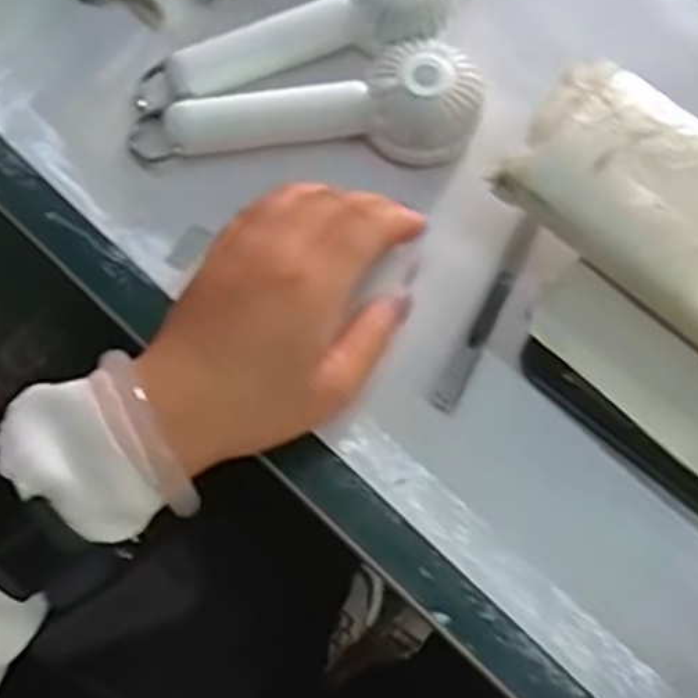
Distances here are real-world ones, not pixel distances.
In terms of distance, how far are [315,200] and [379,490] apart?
125 mm

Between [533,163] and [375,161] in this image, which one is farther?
[375,161]

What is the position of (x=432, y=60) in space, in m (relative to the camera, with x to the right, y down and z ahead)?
(0.039, -0.135, 0.404)

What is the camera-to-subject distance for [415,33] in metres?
0.422

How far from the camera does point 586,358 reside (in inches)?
13.95

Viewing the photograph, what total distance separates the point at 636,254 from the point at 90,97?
0.891ft

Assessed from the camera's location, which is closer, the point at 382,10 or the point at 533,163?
the point at 533,163

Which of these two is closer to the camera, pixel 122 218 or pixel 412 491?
pixel 412 491

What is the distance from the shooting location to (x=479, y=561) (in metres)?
0.359

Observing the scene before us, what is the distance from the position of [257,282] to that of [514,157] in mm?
121

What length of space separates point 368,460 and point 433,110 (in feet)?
0.531

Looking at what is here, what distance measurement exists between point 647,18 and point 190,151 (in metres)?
0.254

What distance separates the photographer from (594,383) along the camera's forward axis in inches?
13.96

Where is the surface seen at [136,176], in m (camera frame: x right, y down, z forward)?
(-0.101, -0.082, 0.411)

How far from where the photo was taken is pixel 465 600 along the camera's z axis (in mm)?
353

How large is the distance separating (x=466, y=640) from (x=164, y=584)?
0.403ft

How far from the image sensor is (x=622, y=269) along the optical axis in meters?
0.354

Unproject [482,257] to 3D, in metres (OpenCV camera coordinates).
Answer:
(0.061, -0.042, 0.402)

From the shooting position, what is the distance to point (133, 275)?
15.76 inches

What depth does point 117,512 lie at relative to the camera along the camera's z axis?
32.1cm

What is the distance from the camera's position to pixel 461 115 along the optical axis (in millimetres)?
402
